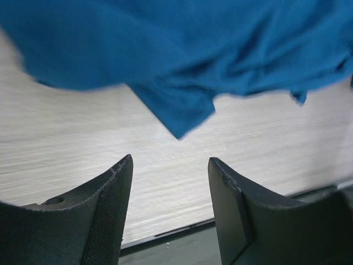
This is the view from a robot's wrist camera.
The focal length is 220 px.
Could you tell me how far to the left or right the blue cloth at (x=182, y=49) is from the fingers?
Right: 0.9 cm
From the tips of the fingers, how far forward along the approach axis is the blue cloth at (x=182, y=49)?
8.8 cm
